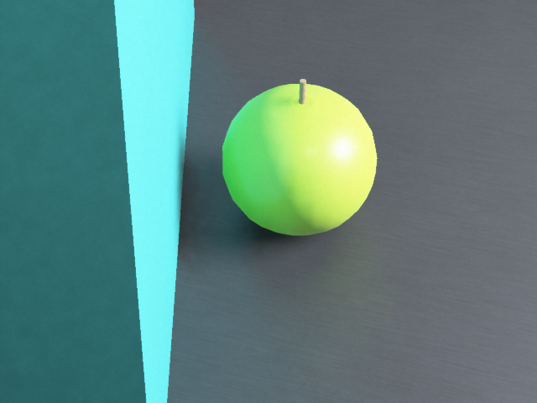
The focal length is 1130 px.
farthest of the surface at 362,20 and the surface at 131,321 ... The surface at 362,20
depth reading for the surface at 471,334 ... 42.1 cm
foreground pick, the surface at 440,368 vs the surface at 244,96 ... The surface at 440,368
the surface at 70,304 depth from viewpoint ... 28.4 cm
